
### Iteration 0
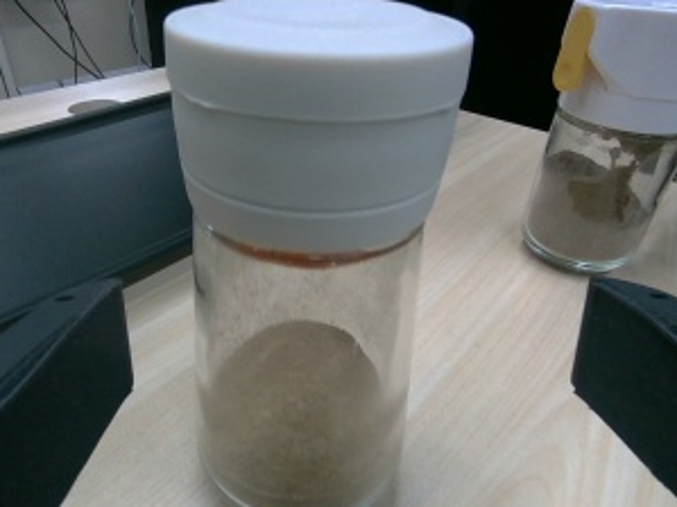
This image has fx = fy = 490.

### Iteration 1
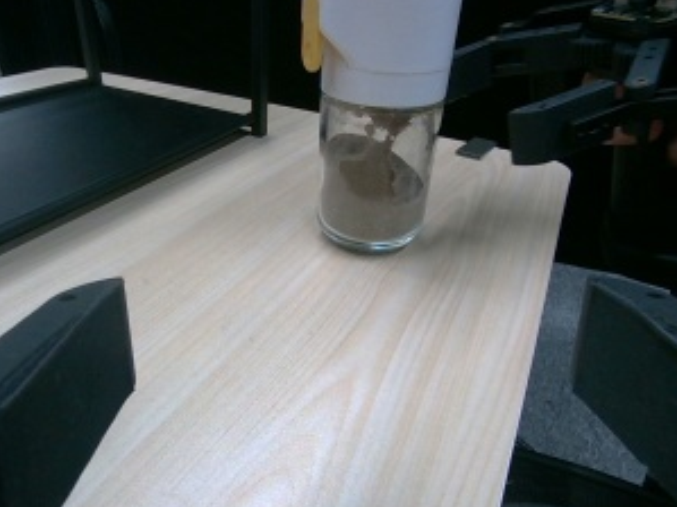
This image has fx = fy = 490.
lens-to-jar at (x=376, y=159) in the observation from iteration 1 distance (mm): 216
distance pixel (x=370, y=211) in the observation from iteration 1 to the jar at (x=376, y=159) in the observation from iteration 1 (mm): 26
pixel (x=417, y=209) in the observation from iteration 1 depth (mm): 240
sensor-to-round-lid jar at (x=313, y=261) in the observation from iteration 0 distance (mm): 94
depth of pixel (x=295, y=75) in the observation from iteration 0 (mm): 73
